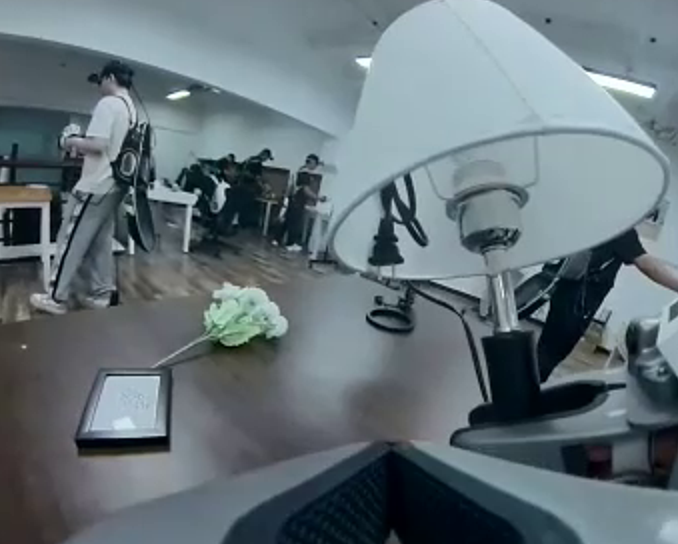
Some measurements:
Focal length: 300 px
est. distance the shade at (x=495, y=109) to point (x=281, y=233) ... 5.0m
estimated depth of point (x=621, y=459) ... 0.1m
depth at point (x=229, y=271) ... 3.4m
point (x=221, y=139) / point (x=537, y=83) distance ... 4.9m
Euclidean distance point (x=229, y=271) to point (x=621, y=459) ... 3.6m
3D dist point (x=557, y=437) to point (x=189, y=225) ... 4.1m
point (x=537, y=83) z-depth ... 0.1m
